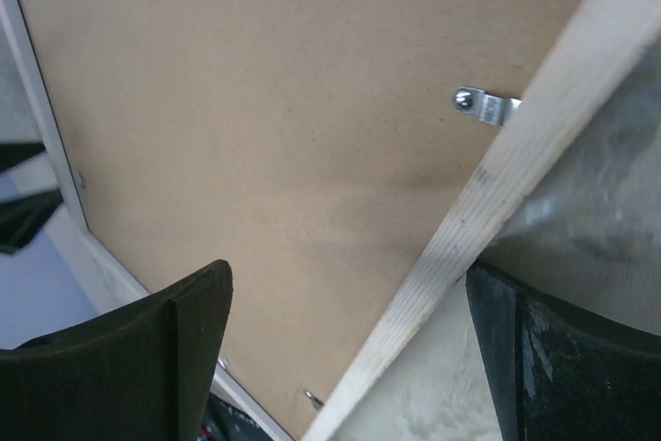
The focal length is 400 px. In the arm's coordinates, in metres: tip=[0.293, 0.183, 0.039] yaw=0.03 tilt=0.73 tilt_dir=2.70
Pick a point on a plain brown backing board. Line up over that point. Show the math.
Plain brown backing board: at (274, 149)
Going straight down, the gripper lands at: (386, 238)
Gap right in the image ≈ -0.063 m
Gap up in the image ≈ 0.024 m
Image right, in the arm's axes = (cos(yaw), sin(yaw)) = (cos(0.03), sin(0.03)) = (1.000, 0.030)
Image up, in the arm's axes = (-sin(yaw), cos(yaw)) = (-0.030, 1.000)
Move = gap right × image right + gap up × image up = -0.063 × (1.000, 0.030) + 0.024 × (-0.030, 1.000) = (-0.064, 0.022) m
Goal = tip + move = (0.293, 0.183) + (-0.064, 0.022) = (0.229, 0.205) m
Length of the move = √((-0.064)² + 0.022²) = 0.068 m
Lined up to begin with (within 0.02 m)? 0.068 ≥ 0.02, so no
